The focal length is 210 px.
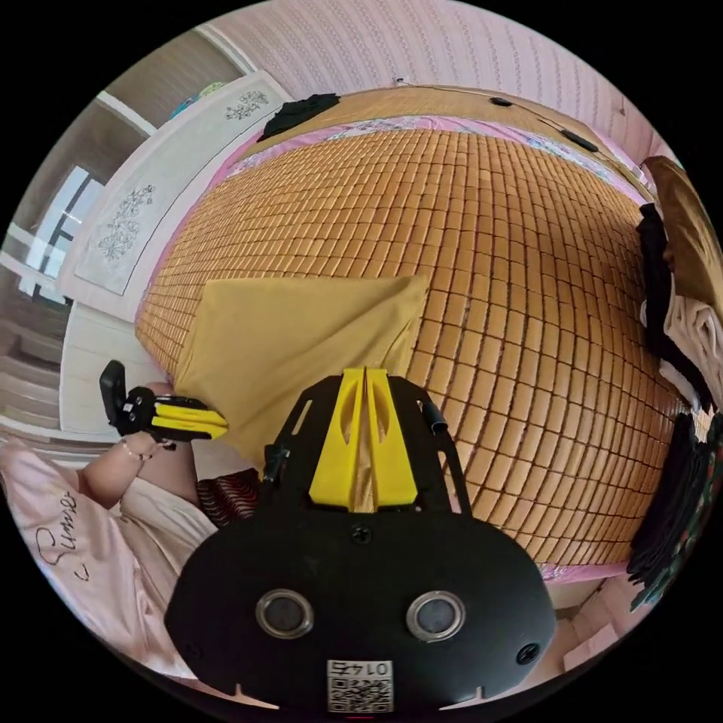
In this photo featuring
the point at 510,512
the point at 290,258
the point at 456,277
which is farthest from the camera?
the point at 290,258

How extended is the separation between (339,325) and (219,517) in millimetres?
485

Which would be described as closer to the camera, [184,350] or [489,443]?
[489,443]

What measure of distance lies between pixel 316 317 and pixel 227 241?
1.447 feet

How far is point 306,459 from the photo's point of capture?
6.9cm

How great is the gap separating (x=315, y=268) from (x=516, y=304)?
0.312m

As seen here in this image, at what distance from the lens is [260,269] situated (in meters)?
0.376

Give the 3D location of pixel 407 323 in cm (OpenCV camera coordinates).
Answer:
(5.9, -5.5, 26.1)

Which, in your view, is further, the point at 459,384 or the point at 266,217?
the point at 266,217

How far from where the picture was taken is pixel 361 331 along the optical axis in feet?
0.920

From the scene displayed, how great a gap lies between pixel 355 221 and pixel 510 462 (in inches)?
17.32

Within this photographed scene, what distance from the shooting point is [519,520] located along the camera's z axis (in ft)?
0.572

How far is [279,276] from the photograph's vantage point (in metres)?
0.355

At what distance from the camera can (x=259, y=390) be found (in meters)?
0.312

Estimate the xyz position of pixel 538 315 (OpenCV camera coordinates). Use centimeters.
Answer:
(22.9, -6.7, 21.3)

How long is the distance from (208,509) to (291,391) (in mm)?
382

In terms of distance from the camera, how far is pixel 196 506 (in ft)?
1.098

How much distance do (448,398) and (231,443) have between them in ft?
1.165

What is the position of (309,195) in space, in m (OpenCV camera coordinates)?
(-0.123, -0.403, 0.394)

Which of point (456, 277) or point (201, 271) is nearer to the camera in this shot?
point (456, 277)

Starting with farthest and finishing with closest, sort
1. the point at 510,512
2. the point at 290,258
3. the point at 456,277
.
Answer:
the point at 290,258
the point at 456,277
the point at 510,512

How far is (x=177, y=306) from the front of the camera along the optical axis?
0.486m

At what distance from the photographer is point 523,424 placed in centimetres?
19.9
